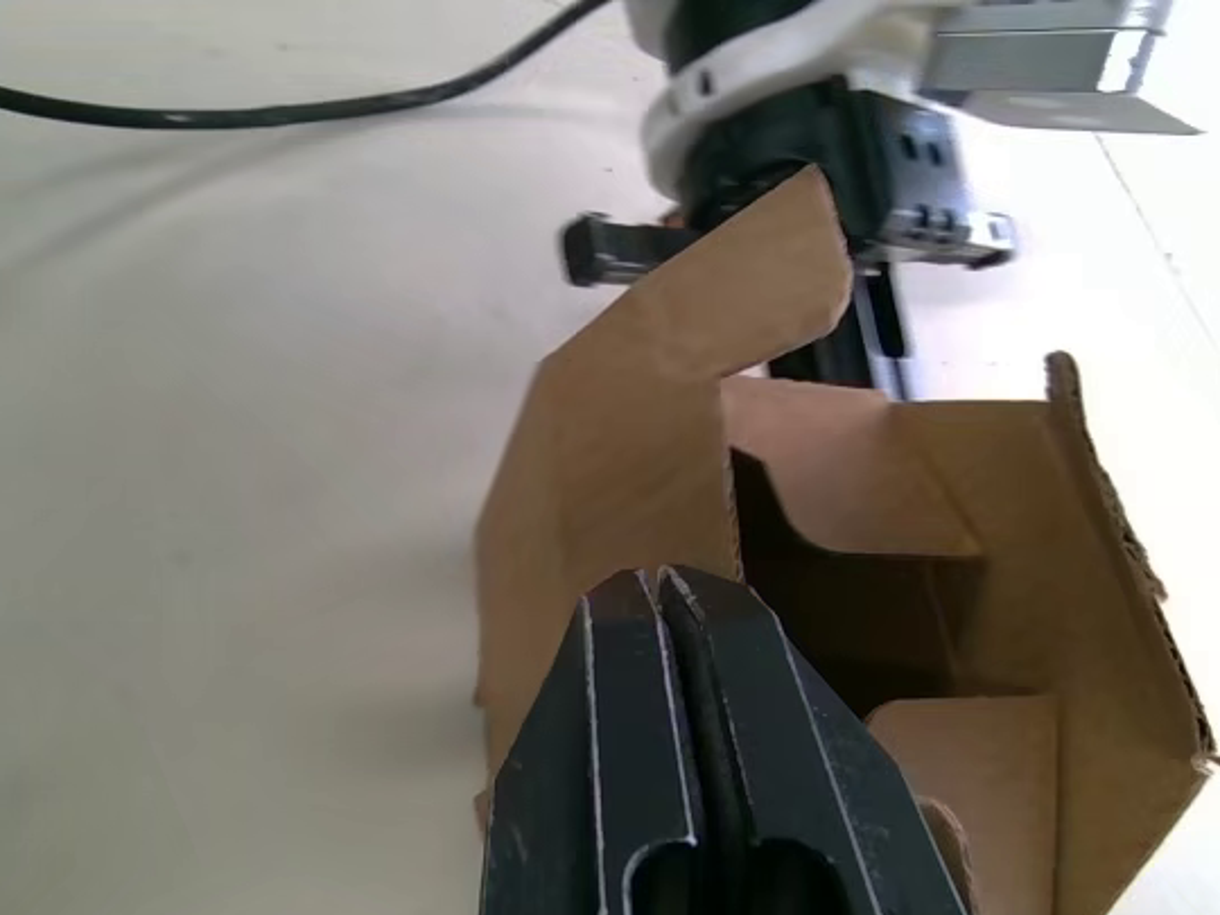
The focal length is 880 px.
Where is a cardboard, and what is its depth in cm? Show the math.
Pixel: (945, 554)
Opposite edges: (533, 384), (1159, 841)
Span in the image = √((1159 - 533)² + (841 - 384)²) = 775 px
Real span ≈ 9.9 cm
Distance = focal length · real span / span in the image = 880 · 9.9 / 775 = 11.2 cm
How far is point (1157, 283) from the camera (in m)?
0.263
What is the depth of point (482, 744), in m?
0.166
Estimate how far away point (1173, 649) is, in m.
0.099
